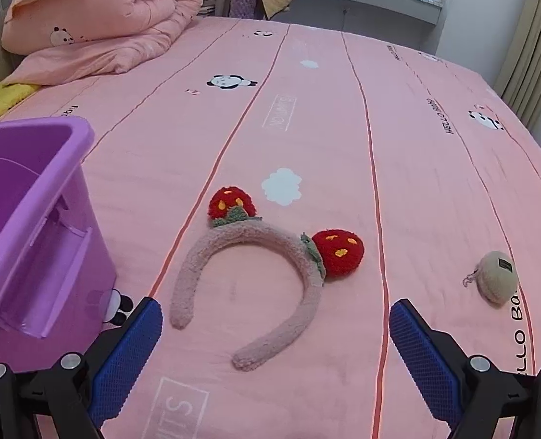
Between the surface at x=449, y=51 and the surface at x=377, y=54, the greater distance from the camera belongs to the surface at x=449, y=51.
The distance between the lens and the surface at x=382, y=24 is 212.6 cm.
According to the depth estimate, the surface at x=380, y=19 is 209.9 cm from the camera.
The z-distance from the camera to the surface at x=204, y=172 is 43.7 cm.
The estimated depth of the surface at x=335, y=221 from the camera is 38.8 cm.
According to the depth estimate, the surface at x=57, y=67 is 66.0 cm from the camera.
